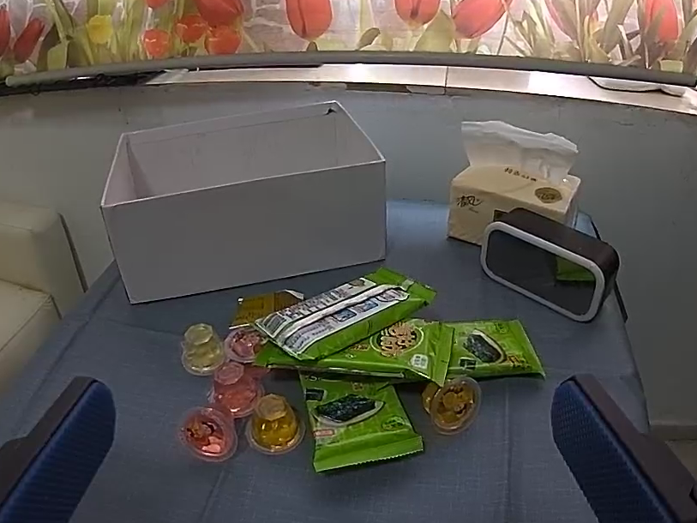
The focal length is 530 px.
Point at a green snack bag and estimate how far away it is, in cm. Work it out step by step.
Location: (359, 421)
Endpoints: (310, 422), (402, 407)
Size in pixels = √((402 - 310)² + (422 - 407)²) = 93 px
Real size ≈ 7.0 cm
Distance from the camera = focal length · real size / size in pixels = 530 · 7.0 / 93 = 39.9 cm
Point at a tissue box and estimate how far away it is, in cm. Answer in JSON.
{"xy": [488, 192], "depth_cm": 55.3}
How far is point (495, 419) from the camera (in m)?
0.387
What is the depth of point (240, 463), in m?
0.369
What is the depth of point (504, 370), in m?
0.409
